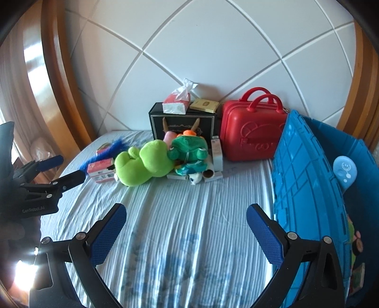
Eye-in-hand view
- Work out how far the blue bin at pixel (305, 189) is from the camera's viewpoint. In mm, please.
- The camera is separated from the blue bin at pixel (305, 189) by 215 mm.
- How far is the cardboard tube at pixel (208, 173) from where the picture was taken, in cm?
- Looking through the camera, the cardboard tube at pixel (208, 173) is about 52 cm away.
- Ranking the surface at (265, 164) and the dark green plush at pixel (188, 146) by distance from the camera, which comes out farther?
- Of the surface at (265, 164) and the dark green plush at pixel (188, 146), the one sitting further away is the surface at (265, 164).
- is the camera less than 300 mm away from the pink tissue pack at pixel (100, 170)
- no
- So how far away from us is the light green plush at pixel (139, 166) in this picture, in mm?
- The camera sees the light green plush at pixel (139, 166) at a depth of 448 mm.
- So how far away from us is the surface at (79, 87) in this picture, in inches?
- The z-distance from the camera to the surface at (79, 87) is 24 in.
